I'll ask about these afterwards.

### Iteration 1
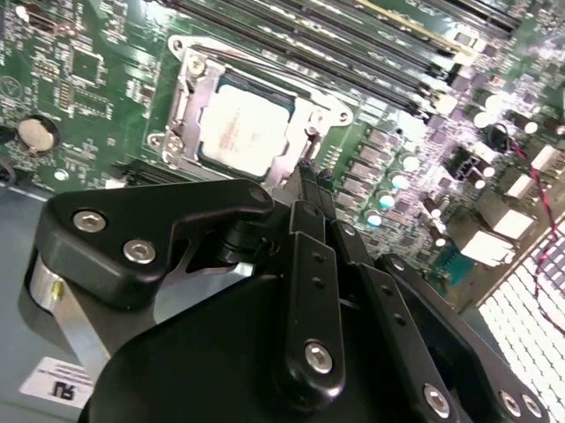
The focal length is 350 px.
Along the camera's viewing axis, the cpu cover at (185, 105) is 18.8 centimeters out.
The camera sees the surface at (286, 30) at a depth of 17.0 centimeters.
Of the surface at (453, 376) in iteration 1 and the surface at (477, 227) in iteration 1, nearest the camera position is the surface at (453, 376) in iteration 1.
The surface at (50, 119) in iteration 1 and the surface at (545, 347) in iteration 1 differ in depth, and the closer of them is the surface at (545, 347) in iteration 1.

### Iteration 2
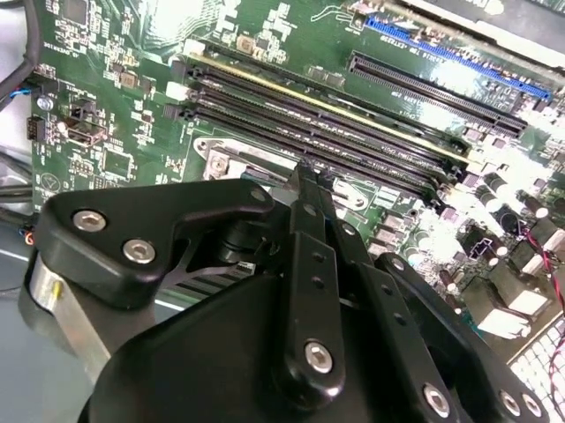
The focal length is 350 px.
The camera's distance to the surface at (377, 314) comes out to 8.2 centimeters.
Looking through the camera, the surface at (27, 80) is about 17.4 centimeters away.
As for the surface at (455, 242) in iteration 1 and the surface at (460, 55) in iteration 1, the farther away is the surface at (455, 242) in iteration 1.
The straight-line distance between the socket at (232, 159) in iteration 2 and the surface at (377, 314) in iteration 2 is 12.7 centimeters.
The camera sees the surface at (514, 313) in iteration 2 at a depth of 19.7 centimeters.
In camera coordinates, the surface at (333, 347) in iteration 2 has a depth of 6.5 centimeters.
